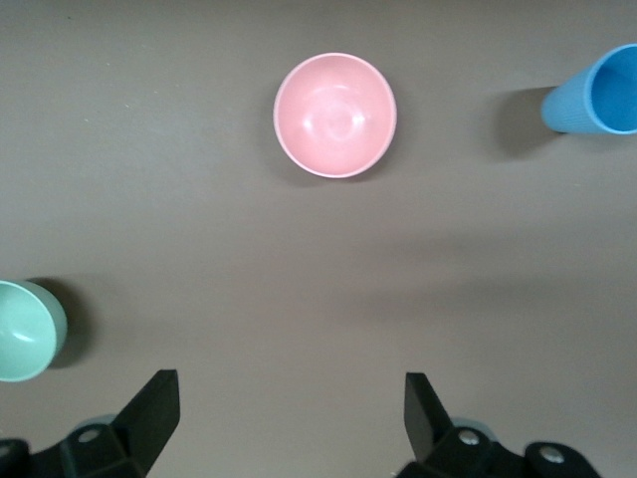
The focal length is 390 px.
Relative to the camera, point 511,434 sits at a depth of 54.0 cm.
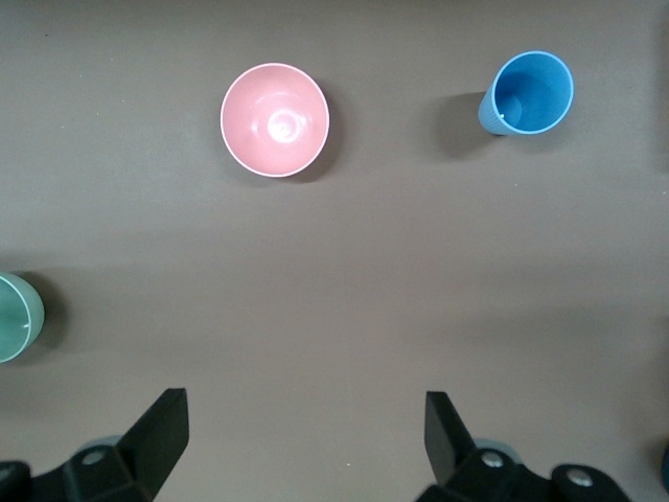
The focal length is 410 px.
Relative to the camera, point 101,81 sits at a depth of 55.5 cm.
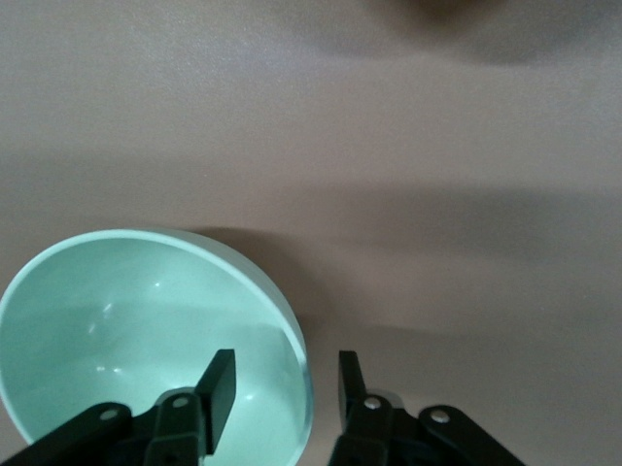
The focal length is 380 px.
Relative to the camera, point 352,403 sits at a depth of 11.9 cm.
